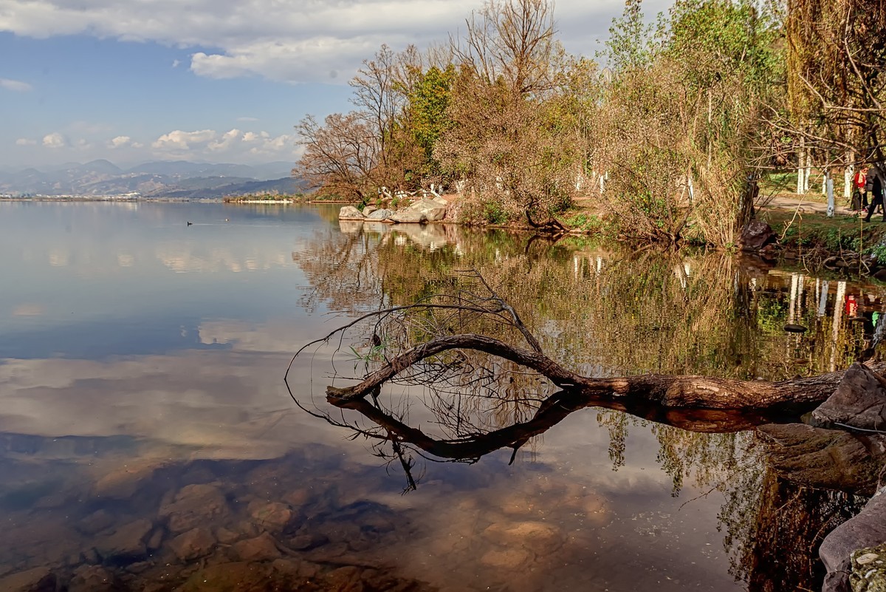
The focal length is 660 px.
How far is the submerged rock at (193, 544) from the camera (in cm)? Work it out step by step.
Endpoints: (174, 553), (213, 535)
True size ≈ 34.2 cm
Size in the image = √((213 - 174)² + (553 - 535)²) = 43 px
Depth = focal length · true size / size in the image = 660 · 34.2 / 43 = 524.9 cm
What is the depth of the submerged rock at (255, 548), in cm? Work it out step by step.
Endpoints: (232, 553), (274, 540)
True size ≈ 34.6 cm
Size in the image = √((274 - 232)² + (553 - 540)²) = 44 px
Depth = focal length · true size / size in the image = 660 · 34.6 / 44 = 519.0 cm
